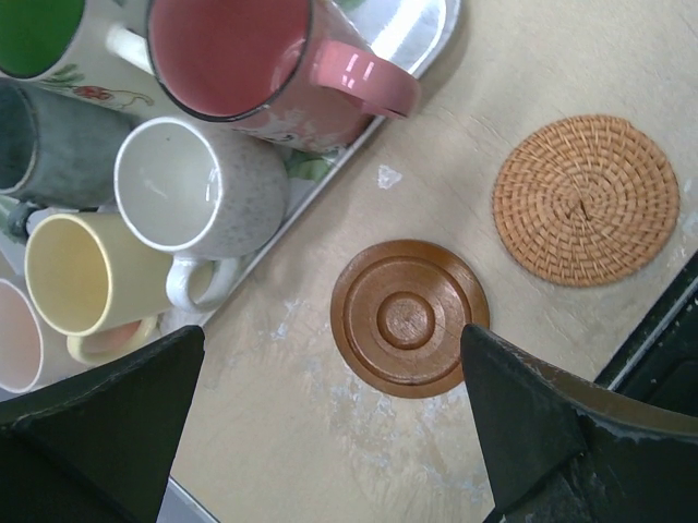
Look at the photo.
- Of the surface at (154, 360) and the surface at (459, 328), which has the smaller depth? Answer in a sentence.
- In the comparison between the surface at (154, 360) and the surface at (459, 328), the closer to the camera is the surface at (154, 360).
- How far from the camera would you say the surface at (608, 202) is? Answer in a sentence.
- The distance between the camera and the surface at (608, 202) comes out to 244 mm.
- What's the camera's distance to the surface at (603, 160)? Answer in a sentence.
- The z-distance from the camera to the surface at (603, 160) is 242 mm.
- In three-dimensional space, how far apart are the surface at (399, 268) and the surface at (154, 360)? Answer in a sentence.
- The distance from the surface at (399, 268) to the surface at (154, 360) is 196 mm.
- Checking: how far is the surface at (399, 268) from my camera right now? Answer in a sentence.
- The surface at (399, 268) is at a depth of 288 mm.
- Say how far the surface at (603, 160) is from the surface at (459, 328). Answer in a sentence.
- As the crow flies, the surface at (603, 160) to the surface at (459, 328) is 131 mm.
